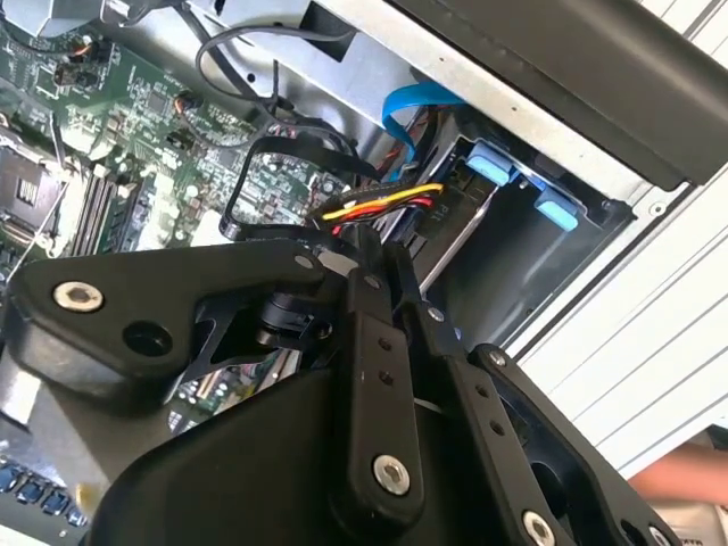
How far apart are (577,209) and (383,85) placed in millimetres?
103

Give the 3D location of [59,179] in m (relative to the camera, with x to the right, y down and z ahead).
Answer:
(-0.233, -0.072, 0.342)

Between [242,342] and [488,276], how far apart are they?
17.7 cm

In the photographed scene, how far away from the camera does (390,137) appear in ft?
0.998

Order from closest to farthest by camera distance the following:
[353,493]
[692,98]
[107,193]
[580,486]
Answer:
[353,493] < [580,486] < [692,98] < [107,193]

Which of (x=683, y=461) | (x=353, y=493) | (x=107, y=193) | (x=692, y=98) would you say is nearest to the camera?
(x=353, y=493)

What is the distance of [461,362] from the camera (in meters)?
0.098

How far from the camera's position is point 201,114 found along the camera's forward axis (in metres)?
0.308

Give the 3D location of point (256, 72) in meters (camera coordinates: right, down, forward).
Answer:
(-0.071, -0.134, 0.299)

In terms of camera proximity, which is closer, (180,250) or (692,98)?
(180,250)

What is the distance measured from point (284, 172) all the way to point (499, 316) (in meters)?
0.182

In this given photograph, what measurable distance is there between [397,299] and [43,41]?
32.4 centimetres

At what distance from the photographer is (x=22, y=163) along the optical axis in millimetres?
340

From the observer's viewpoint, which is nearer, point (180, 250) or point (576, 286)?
point (180, 250)

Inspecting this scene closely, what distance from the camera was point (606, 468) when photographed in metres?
0.091

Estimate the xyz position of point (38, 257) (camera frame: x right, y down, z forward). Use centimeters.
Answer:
(-27.8, -1.3, 38.1)

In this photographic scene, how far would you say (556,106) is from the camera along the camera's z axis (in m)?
0.142

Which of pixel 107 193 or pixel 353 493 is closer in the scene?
pixel 353 493

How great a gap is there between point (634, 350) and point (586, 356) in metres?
0.038

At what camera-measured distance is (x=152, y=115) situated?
0.312 m

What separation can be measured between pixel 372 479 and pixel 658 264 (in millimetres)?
360

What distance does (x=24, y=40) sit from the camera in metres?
0.300

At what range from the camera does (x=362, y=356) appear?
0.084 m
